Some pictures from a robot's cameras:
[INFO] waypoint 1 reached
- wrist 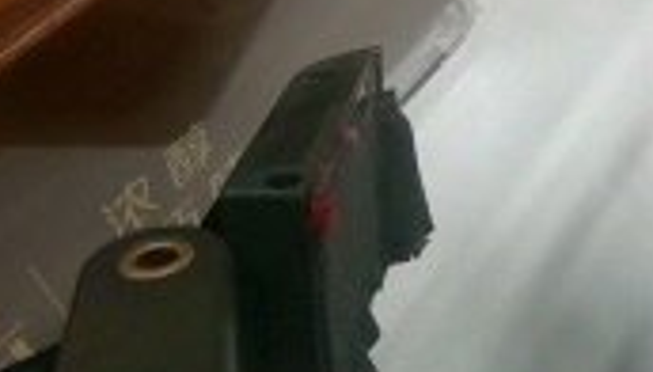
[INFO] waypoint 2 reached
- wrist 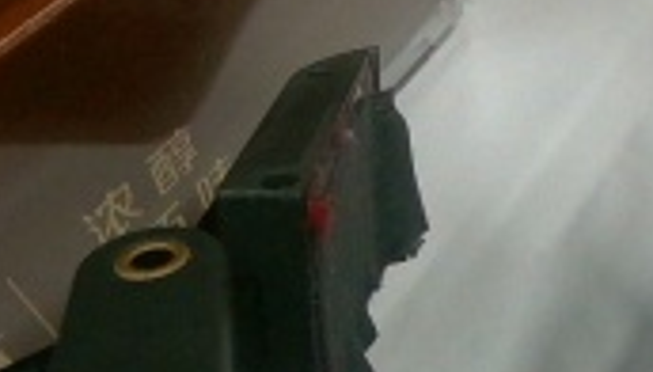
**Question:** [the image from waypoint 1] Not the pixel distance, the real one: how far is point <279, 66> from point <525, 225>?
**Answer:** Around 2.0in.

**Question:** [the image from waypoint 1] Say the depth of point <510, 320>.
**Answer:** Around 4.7in.

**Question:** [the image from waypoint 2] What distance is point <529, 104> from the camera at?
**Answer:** Around 5.4in.

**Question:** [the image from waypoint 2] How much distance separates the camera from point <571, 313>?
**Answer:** Around 4.6in.

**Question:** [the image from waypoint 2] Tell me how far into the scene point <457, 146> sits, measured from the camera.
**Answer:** Around 5.3in.

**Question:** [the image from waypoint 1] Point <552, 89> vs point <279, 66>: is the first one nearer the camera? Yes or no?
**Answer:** No.

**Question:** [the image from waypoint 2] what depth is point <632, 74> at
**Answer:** Around 5.5in.

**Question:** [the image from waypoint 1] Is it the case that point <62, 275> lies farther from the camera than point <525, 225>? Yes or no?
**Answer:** No.

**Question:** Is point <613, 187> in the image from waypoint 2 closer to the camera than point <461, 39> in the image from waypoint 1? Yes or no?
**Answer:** Yes.

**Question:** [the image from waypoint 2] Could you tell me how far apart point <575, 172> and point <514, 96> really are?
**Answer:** Around 0.7in.

